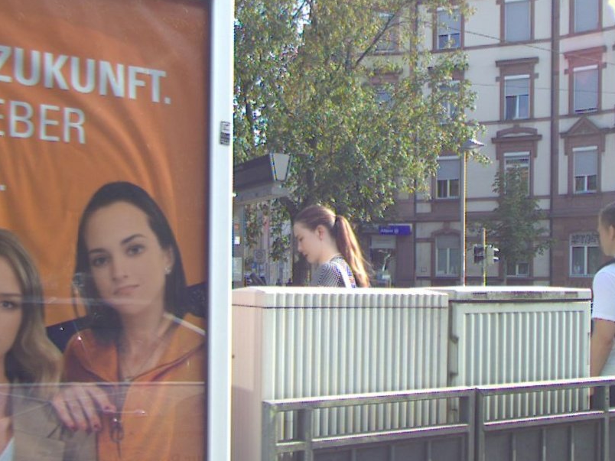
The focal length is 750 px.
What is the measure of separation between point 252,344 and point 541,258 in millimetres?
35212

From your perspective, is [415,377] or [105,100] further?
[415,377]

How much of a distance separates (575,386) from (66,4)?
7.71 feet

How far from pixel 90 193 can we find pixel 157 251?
24cm

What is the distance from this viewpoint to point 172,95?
2223 millimetres

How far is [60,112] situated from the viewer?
2052 mm

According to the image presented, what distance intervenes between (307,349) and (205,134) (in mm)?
787

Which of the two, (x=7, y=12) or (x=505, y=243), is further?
(x=505, y=243)

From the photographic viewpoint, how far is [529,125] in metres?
36.3

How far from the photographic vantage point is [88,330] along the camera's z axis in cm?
203

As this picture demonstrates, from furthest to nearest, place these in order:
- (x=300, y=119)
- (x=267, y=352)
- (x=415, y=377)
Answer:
(x=300, y=119)
(x=415, y=377)
(x=267, y=352)

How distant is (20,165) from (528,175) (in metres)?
36.1

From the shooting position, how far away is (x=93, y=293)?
204cm

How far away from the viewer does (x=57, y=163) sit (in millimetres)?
2034

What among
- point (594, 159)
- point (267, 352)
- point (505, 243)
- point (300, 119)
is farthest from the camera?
point (594, 159)

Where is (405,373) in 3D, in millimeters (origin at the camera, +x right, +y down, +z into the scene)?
(355, 504, 2725)

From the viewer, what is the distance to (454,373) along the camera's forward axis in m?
2.87

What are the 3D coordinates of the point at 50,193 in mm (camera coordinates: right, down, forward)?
(-688, -93, 2025)

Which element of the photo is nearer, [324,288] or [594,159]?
[324,288]

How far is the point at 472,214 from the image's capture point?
37074 mm

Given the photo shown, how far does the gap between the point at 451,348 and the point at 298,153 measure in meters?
19.2

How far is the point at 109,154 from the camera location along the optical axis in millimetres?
2110

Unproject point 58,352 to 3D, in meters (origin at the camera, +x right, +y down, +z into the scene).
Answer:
(-0.67, 0.31, 2.00)
